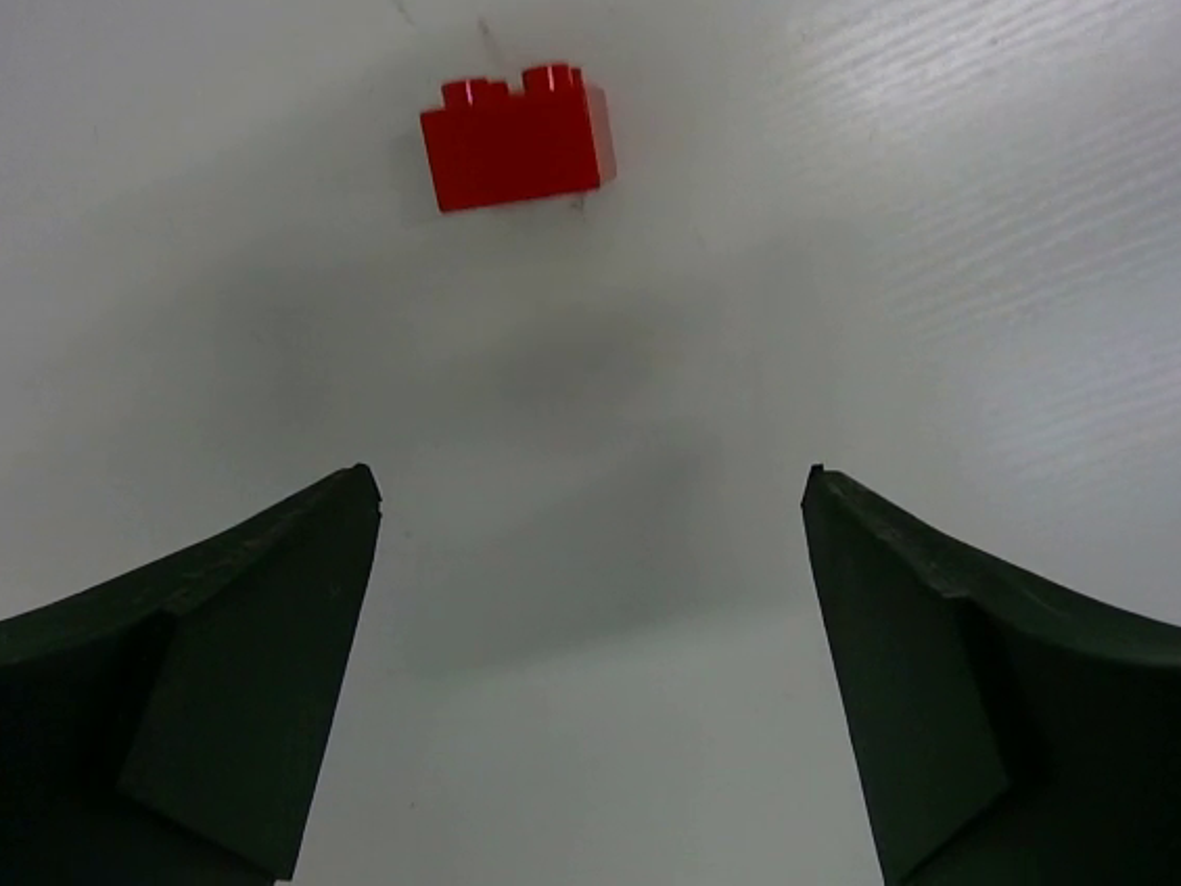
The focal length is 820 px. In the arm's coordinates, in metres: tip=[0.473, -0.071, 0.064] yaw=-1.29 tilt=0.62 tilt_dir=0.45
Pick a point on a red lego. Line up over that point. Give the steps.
Red lego: pixel (502, 145)
Where the gripper would land: (620, 409)
Gap right in the picture ≈ -0.017 m
Gap up in the picture ≈ 0.060 m
Picture right, in the arm's axes = (cos(yaw), sin(yaw)) = (cos(-1.29), sin(-1.29)) = (0.277, -0.961)
Picture up, in the arm's axes = (-sin(yaw), cos(yaw)) = (0.961, 0.277)
Move = gap right * picture right + gap up * picture up = -0.017 * (0.277, -0.961) + 0.060 * (0.961, 0.277) = (0.053, 0.033) m
Goal = tip + move = (0.473, -0.071) + (0.053, 0.033) = (0.526, -0.038) m
Distance to move = sqrt(0.053^2 + 0.033^2) = 0.062 m
Lined up before the move (within 0.02 m)? 0.062 >= 0.02, so no
